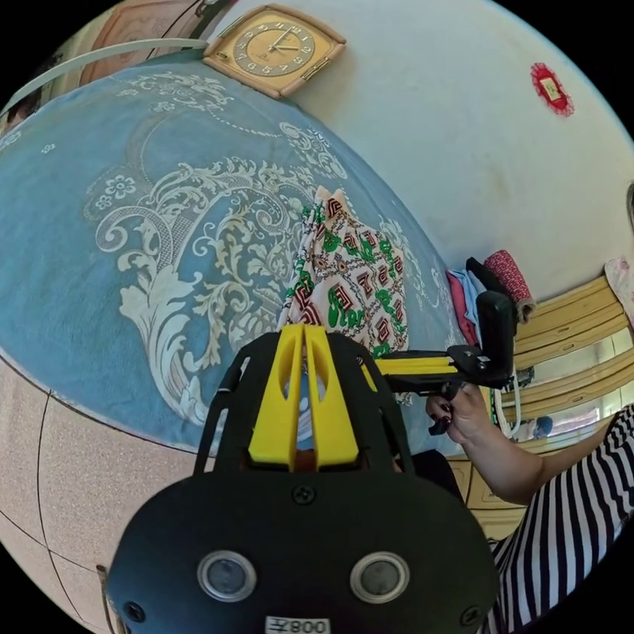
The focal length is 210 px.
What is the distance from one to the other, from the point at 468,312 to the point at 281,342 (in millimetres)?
962

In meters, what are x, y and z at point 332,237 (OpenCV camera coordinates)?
(0.026, -0.130, 0.338)

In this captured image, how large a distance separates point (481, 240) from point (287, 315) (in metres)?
1.202

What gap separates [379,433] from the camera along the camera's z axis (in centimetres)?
6.5

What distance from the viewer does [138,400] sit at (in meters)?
0.115

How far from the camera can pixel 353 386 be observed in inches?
3.27

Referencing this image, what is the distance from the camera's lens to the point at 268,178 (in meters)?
0.298

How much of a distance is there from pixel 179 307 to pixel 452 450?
0.751m

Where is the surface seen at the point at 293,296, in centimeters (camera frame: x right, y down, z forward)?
(-2.5, -2.3, 23.5)

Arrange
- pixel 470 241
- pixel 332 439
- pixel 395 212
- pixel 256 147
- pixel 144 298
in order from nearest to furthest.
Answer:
1. pixel 332 439
2. pixel 144 298
3. pixel 256 147
4. pixel 395 212
5. pixel 470 241

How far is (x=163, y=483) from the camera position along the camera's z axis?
39.7cm

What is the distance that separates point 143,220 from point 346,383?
228 millimetres

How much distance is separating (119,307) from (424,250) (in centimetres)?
95.1

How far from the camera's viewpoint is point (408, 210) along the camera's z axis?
874 mm

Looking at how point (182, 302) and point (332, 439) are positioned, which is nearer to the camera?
point (332, 439)

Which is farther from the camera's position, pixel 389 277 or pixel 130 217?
pixel 389 277

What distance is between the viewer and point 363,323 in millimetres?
295

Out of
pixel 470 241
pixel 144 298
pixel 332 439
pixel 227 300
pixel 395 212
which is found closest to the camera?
pixel 332 439

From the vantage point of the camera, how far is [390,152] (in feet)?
2.215

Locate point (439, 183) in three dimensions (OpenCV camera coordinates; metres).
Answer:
(0.531, -0.579, 0.734)

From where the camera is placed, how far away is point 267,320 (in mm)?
214

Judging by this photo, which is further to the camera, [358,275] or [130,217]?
[358,275]
